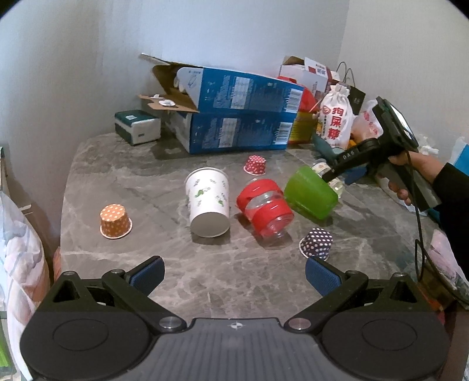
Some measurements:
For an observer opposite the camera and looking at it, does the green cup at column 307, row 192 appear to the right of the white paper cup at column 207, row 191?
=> no
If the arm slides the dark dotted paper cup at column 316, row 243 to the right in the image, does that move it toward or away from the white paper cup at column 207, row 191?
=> away from
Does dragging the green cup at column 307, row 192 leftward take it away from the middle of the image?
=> no
